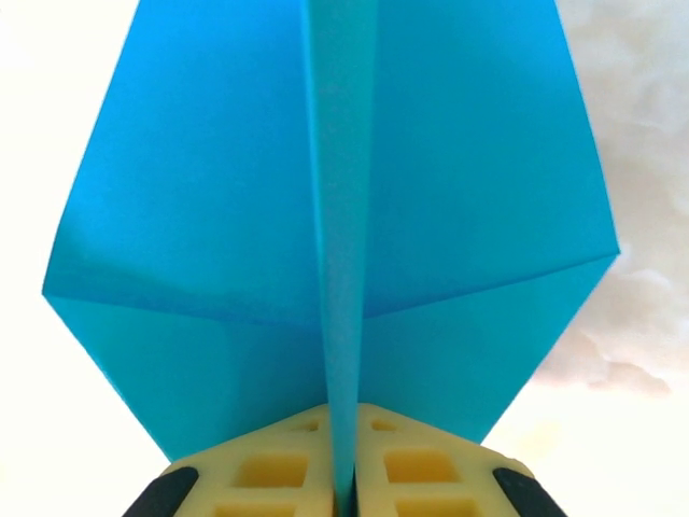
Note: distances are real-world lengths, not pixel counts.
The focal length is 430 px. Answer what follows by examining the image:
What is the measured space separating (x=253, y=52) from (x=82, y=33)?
1.70 inches

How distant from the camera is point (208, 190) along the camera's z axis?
10.3cm

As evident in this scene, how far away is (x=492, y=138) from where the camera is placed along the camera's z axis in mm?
102

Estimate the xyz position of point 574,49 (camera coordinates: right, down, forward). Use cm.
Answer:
(5.3, -4.9, 9.7)

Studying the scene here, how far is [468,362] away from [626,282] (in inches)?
1.81

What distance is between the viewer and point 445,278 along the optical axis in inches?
4.10

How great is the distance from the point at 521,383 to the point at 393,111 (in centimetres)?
7.6

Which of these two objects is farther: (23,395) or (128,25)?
(23,395)

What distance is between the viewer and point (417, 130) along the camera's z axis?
0.333 ft

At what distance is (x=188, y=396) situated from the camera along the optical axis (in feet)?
0.325

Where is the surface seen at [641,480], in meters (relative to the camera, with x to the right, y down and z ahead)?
(0.085, 0.062, 0.120)

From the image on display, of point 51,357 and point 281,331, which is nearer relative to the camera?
point 281,331

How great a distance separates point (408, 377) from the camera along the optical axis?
0.102 metres

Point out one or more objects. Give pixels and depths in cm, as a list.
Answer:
- teal-blue paper plane (206, 215): 10.3 cm

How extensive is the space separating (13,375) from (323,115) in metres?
0.119

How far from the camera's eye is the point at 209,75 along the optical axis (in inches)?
3.94

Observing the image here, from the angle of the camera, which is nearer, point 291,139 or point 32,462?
point 291,139

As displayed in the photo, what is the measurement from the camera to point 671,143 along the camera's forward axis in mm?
100
